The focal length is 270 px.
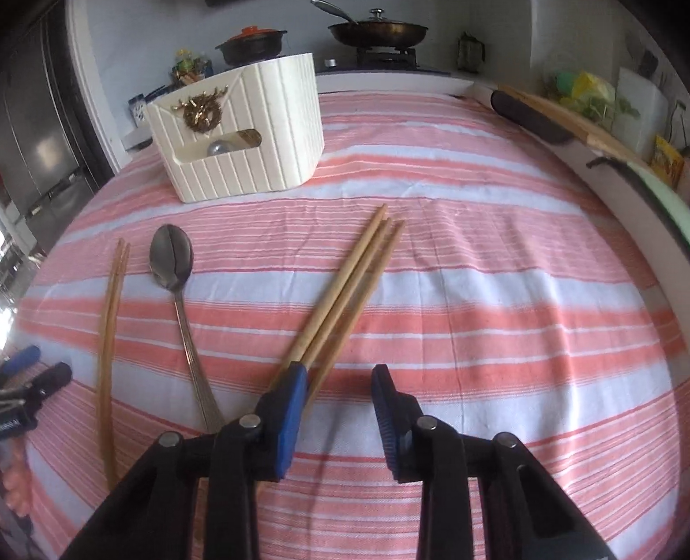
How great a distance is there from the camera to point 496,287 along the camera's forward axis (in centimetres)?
15.1

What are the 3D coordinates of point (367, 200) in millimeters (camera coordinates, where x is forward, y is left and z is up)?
(218, -19, 66)

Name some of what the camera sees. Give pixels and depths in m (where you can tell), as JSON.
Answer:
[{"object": "pan", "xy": [378, 31]}, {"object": "wooden board", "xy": [576, 122]}, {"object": "steel spoon", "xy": [172, 258], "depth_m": 0.176}, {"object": "cream ribbed utensil holder", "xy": [240, 140], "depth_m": 0.200}]

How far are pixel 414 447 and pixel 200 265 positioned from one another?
0.607 ft

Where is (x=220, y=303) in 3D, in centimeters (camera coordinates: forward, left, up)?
(15.9, 7.9, -1.4)

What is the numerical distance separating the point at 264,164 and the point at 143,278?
14.4cm

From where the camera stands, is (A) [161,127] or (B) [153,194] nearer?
(A) [161,127]

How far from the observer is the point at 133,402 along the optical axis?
11.3 centimetres

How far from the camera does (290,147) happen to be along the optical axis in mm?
210

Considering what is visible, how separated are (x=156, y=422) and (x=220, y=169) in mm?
215

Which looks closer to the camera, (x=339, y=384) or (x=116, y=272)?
(x=339, y=384)

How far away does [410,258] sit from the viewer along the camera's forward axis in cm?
17.2

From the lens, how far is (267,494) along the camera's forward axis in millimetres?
87

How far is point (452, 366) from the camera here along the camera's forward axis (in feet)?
0.41

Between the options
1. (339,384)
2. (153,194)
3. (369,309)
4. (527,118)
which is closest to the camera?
(339,384)

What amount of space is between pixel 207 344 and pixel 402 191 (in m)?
0.19

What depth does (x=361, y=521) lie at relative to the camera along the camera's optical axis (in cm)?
7.8

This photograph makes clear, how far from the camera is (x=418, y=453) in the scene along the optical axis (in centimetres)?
6.4
